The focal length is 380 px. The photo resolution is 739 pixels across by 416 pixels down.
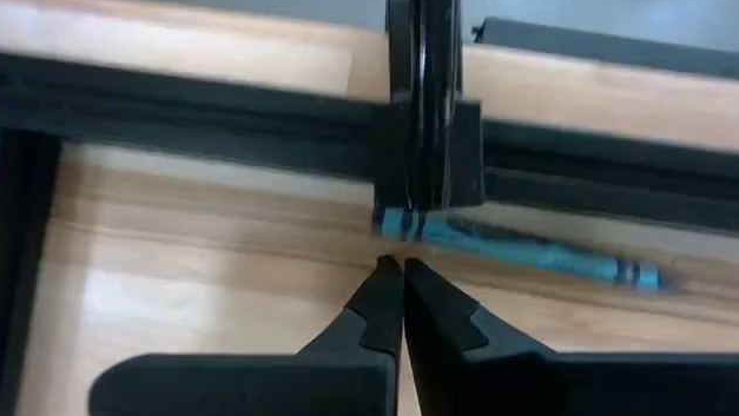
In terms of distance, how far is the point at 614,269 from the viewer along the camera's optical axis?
109mm

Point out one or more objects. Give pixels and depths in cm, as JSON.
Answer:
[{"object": "blue crayon", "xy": [521, 246], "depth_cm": 10.8}]

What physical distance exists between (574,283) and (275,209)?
0.091 metres

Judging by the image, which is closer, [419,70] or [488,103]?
[419,70]

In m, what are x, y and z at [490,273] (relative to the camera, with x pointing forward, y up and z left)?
(0.112, -0.019, -0.036)

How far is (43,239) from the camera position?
0.114 meters

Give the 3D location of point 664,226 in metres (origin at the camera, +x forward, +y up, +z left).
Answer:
(0.111, -0.006, -0.086)

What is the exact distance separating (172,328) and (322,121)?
7.6 cm

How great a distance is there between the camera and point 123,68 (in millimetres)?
98

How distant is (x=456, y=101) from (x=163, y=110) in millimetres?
76

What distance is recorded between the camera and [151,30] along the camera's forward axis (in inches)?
4.25

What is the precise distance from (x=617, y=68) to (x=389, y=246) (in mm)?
84

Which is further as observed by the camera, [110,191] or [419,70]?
[110,191]

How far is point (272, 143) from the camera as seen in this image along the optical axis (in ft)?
0.327

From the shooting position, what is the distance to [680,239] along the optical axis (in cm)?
11.1

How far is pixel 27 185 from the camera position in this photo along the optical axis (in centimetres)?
10.9

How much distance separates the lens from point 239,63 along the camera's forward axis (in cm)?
10.8
